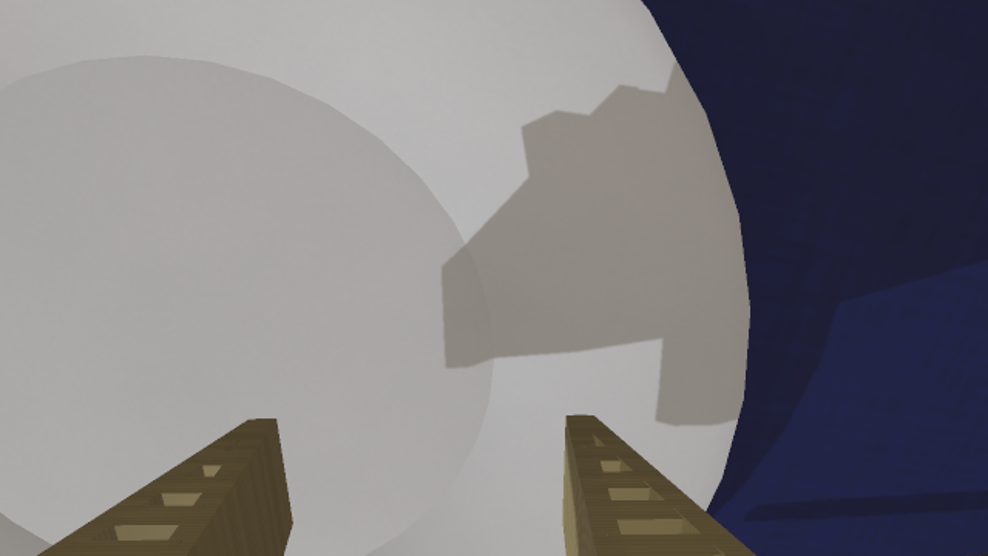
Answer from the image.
- how much further forward from the fingertips to the plate @ (358, 260)
Measure in cm.
- Around 2.1 centimeters to go.
- how far the surface at (897, 56) from gripper fingers
Measure in cm.
- About 9.0 centimeters straight-line.
- Measure the gap from the fingertips to the surface at (672, 213). Measure in cm.
- approx 4.8 centimeters
- How much do the fingers need to go left or right to get in line with the plate @ (358, 260) (cm)?
- 1.1 centimeters to the left or so.
- how far to the surface at (252, 372) from the fingertips
Measure in cm.
- The gap is 3.5 centimeters.
